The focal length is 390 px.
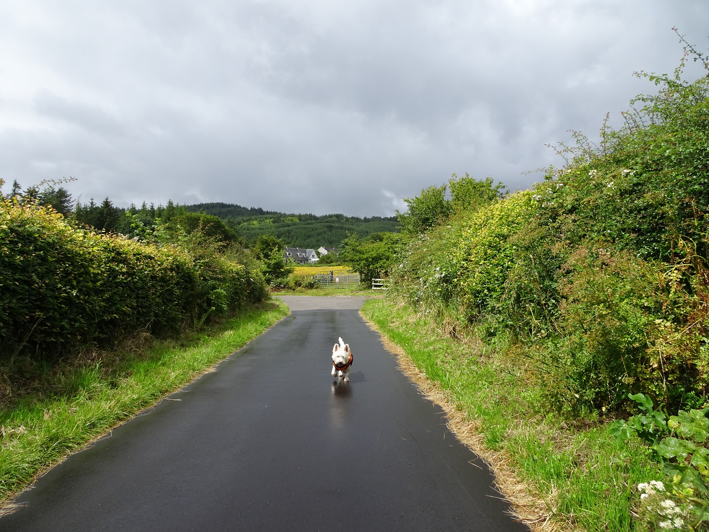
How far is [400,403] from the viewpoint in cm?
564

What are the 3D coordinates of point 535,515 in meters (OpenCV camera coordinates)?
(1.34, 1.85, 2.92)

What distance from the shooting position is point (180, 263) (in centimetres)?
997

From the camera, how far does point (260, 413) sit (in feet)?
16.8

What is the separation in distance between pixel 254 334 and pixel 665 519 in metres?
11.2

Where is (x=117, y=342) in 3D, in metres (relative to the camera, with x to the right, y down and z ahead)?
(-4.19, 1.35, 6.97)

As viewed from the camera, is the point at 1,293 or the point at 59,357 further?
the point at 59,357

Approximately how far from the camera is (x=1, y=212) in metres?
4.75

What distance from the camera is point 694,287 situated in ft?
11.3

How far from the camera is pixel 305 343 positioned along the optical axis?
10.8 m

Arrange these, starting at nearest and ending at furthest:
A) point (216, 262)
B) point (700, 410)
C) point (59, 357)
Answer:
point (700, 410) < point (59, 357) < point (216, 262)

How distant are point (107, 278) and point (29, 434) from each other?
310cm

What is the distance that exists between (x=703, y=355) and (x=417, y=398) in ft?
12.0

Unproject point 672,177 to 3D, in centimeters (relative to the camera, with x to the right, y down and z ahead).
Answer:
(334, -93, 415)

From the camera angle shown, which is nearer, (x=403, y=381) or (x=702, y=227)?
(x=702, y=227)

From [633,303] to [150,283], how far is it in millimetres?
8080

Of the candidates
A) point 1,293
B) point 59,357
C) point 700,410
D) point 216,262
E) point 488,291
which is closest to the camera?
point 700,410

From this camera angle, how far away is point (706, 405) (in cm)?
284

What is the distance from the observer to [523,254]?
609 cm

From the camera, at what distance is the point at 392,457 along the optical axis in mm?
3879

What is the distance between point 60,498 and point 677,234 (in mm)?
5866

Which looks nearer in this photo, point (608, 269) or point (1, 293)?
point (608, 269)

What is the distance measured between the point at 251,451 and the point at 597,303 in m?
3.67
